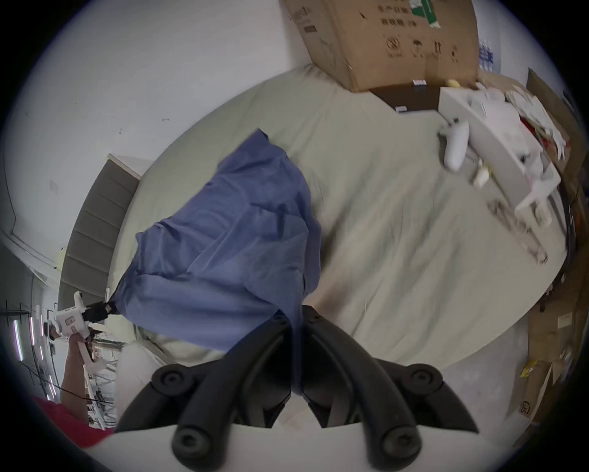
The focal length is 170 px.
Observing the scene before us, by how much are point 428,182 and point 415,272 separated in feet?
0.46

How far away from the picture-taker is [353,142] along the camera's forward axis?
27.9 cm

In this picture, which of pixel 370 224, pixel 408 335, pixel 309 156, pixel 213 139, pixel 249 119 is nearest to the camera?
pixel 408 335

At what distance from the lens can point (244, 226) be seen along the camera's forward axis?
249 mm

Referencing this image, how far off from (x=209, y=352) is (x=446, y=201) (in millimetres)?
438

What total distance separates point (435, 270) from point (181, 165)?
80.3cm

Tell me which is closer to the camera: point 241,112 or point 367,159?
point 367,159

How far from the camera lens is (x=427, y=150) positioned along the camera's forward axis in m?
0.22

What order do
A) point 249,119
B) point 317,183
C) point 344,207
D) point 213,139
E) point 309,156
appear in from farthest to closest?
point 213,139, point 249,119, point 309,156, point 317,183, point 344,207

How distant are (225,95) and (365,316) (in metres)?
1.16

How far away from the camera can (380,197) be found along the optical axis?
0.22 metres

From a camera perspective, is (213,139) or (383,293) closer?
(383,293)

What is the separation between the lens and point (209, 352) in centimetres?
23.1

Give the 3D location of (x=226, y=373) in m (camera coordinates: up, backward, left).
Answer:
(-0.049, -0.047, 0.025)

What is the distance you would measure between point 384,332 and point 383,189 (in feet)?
0.62

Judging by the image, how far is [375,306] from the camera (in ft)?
0.57

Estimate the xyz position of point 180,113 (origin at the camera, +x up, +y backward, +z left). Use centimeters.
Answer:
(75.4, -74.5, 69.8)

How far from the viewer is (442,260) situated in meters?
0.16

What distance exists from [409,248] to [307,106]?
0.44 meters

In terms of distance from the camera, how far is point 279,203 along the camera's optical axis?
256 mm

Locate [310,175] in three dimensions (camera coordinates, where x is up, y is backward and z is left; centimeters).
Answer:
(10.4, -28.3, -2.8)

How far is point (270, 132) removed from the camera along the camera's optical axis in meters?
0.39

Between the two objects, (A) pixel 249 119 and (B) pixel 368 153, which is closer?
(B) pixel 368 153
